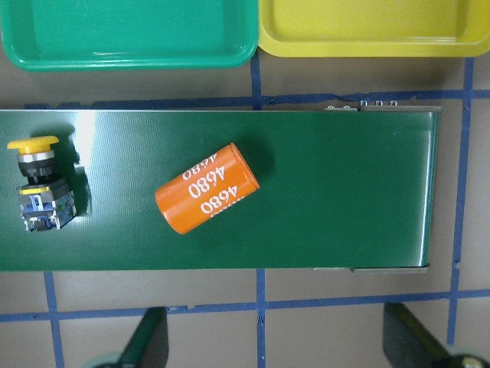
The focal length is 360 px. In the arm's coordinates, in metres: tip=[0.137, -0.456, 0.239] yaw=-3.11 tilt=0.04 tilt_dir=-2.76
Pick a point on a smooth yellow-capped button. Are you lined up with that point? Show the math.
Smooth yellow-capped button: at (36, 145)
Where the gripper would land: (252, 226)
Offset right in the image ≈ -0.183 m
Offset up in the image ≈ 0.081 m
Image right, in the arm's axes = (cos(yaw), sin(yaw)) = (cos(-3.11), sin(-3.11)) = (-1.000, -0.032)
Image up, in the arm's axes = (-sin(yaw), cos(yaw)) = (0.032, -1.000)
Move = offset right · image right + offset up · image up = -0.183 · (-1.000, -0.032) + 0.081 · (0.032, -1.000) = (0.186, -0.075) m
Goal = tip + move = (0.137, -0.456) + (0.186, -0.075) = (0.323, -0.531) m
Length of the move = √(0.186² + (-0.075)²) = 0.201 m
Lined up (within 0.02 m)? 0.201 ≥ 0.02, so no
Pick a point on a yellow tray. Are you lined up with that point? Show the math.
Yellow tray: at (296, 27)
Where the gripper would land: (252, 226)
Offset right in the image ≈ 0.053 m
Offset up in the image ≈ 0.200 m
Image right, in the arm's axes = (cos(yaw), sin(yaw)) = (cos(-3.11), sin(-3.11)) = (-1.000, -0.032)
Image up, in the arm's axes = (-sin(yaw), cos(yaw)) = (0.032, -1.000)
Move = offset right · image right + offset up · image up = 0.053 · (-1.000, -0.032) + 0.200 · (0.032, -1.000) = (-0.047, -0.202) m
Goal = tip + move = (0.137, -0.456) + (-0.047, -0.202) = (0.090, -0.658) m
Length of the move = √((-0.047)² + (-0.202)²) = 0.207 m
Lined up (within 0.02 m)? 0.207 ≥ 0.02, so no
